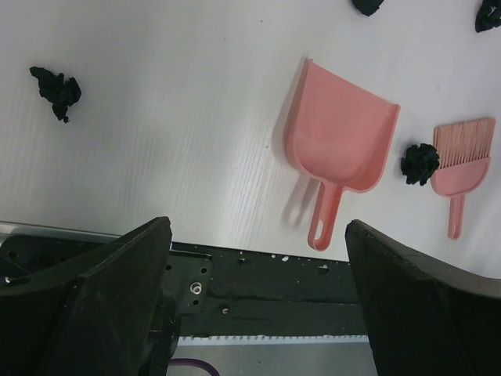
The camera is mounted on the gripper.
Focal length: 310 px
1. In the camera's view, which direction should the gripper travel to get farther from the handle at x=329, y=193, left or right?
left
2. Suppose a half-photo thumbnail must include the handle at x=329, y=193. Which half, right or left, should it show?
right
3. Which way, right or left, should the robot turn its wrist to bring the dustpan at x=340, y=136 to the middle of the picture?
right
